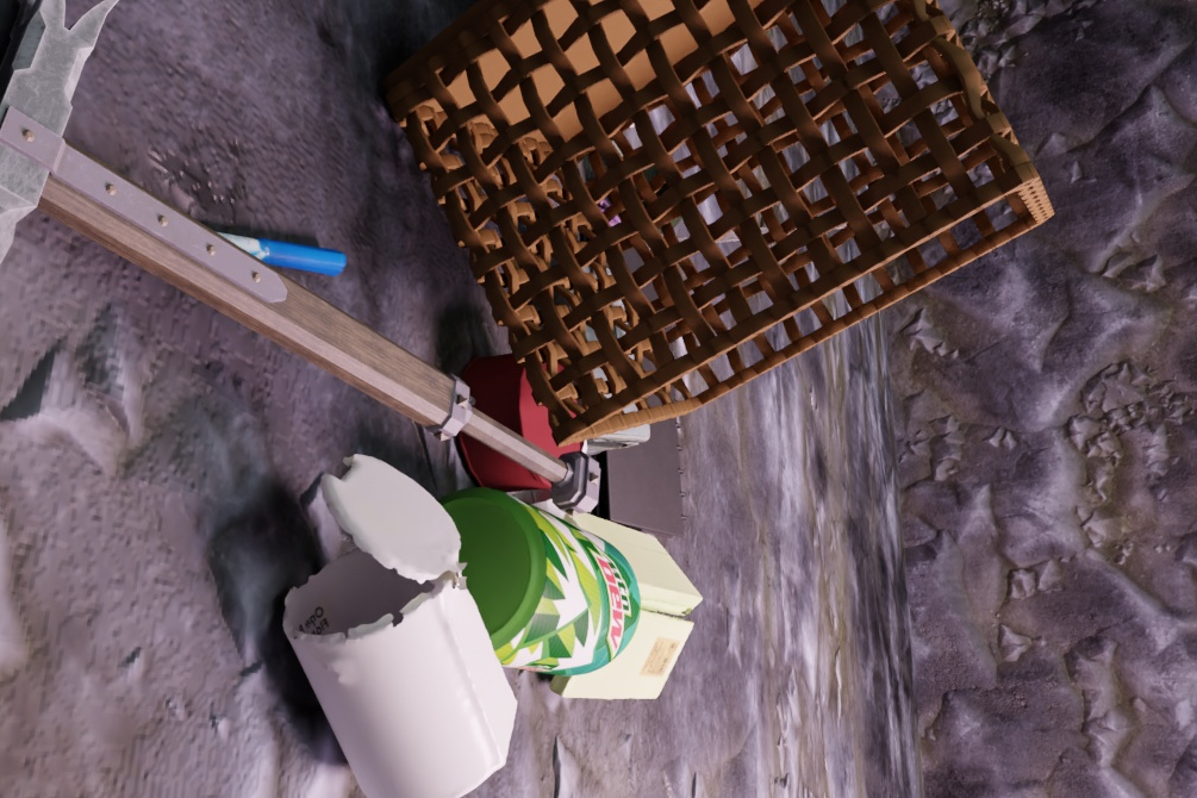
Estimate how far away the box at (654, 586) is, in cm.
75.5
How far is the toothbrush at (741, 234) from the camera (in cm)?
87.9
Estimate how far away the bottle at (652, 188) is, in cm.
91.4
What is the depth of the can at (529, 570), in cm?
57.9
